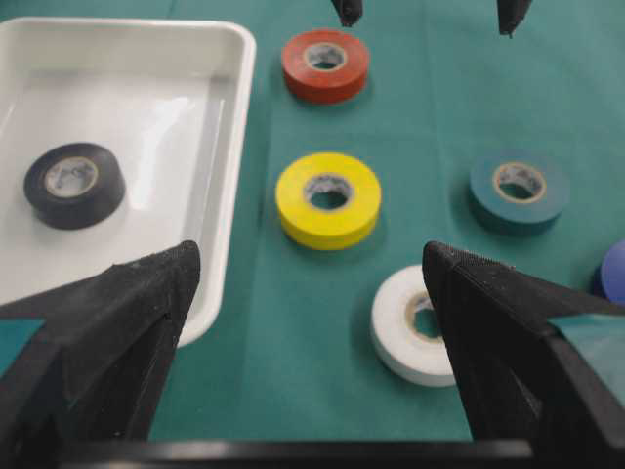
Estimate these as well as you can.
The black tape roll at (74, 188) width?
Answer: Approx. 6.5 cm
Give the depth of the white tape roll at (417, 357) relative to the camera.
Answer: Approx. 37.0 cm
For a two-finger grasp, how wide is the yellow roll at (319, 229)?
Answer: Approx. 7.3 cm
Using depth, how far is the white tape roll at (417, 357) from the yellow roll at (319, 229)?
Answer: Approx. 11.0 cm
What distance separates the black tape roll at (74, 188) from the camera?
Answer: Approx. 45.7 cm
